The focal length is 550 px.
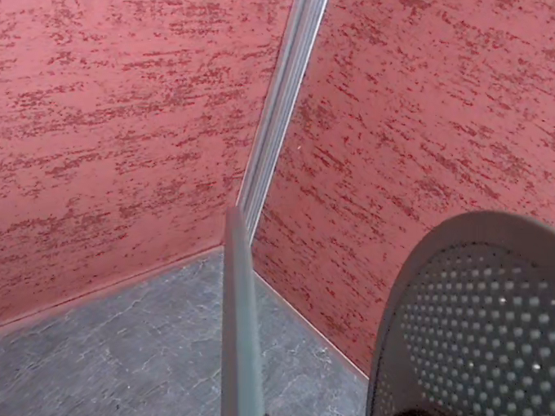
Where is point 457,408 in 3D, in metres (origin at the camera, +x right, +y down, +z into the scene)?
(0.045, 0.048, 0.140)

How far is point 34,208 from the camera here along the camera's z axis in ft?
2.07

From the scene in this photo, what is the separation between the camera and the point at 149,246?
830mm

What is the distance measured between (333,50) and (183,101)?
228 millimetres

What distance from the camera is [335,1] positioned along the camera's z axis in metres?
0.78

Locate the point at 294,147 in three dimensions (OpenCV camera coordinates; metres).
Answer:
(0.023, -0.087, 0.880)

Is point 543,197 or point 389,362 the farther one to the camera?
point 543,197

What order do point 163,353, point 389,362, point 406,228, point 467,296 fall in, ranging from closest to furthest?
point 467,296
point 389,362
point 163,353
point 406,228

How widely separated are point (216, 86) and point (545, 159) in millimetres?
415

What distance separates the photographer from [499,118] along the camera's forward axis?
26.23 inches

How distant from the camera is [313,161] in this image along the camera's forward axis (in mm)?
860

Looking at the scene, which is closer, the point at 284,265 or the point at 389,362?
the point at 389,362

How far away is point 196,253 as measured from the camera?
938 millimetres

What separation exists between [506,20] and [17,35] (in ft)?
1.70

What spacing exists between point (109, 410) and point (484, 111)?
0.55 metres

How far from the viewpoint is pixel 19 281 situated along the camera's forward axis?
26.48 inches

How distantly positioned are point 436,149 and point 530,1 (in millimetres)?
185

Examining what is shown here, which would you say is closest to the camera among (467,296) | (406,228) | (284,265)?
(467,296)

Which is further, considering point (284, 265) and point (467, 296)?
point (284, 265)

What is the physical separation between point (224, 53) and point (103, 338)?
0.39 m

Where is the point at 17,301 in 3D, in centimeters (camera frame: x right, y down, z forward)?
(-33.7, 11.4, 68.7)

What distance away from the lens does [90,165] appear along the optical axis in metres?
0.66

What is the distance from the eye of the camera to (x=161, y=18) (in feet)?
2.06
